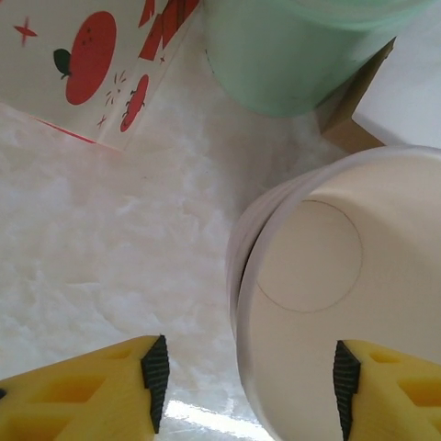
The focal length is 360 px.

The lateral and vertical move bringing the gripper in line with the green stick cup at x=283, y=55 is 0.5 inches to the right and 2.7 inches up.
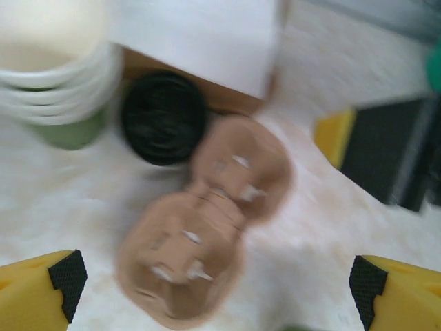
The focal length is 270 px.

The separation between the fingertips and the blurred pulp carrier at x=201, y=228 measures 7.1 inches.
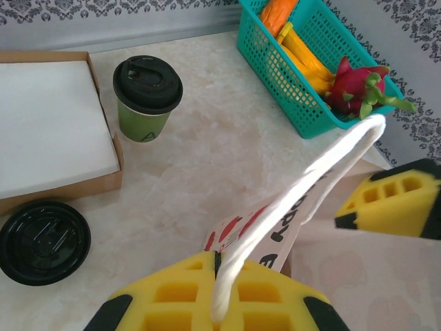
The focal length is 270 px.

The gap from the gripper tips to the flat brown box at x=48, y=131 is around 13.5 inches.
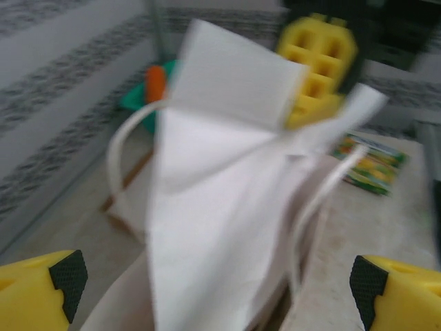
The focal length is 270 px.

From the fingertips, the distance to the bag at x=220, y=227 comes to 2.4 inches.
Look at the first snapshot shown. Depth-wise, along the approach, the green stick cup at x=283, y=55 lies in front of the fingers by 4.1 inches.
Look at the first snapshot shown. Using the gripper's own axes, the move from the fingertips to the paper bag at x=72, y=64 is 2.6 inches to the left, 2.6 inches up and 2.9 inches forward.
